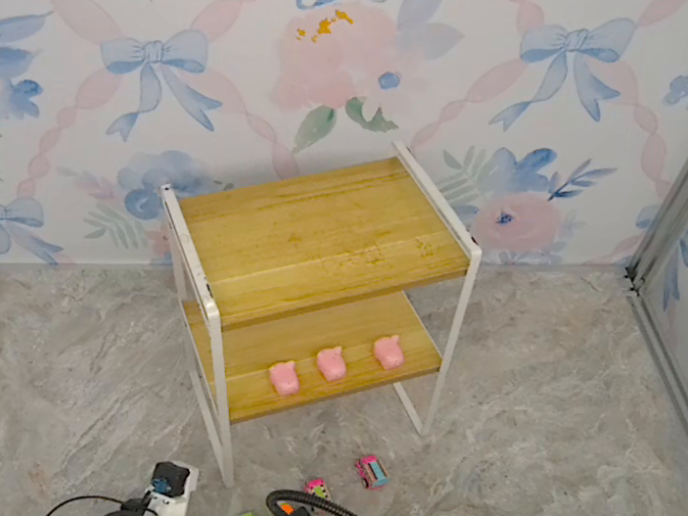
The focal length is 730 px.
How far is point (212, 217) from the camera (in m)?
0.816
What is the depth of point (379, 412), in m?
1.050
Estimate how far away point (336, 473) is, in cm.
99.2
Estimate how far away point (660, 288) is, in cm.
121.8
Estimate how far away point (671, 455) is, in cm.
100.7
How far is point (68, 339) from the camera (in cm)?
113.6
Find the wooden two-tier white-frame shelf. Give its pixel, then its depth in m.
(298, 290), 0.749 m
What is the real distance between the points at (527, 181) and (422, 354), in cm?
39.6
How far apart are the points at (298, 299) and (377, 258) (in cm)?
10.4
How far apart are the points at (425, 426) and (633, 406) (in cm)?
31.5
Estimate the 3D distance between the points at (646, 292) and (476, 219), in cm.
34.5
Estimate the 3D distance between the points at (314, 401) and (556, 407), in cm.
41.5
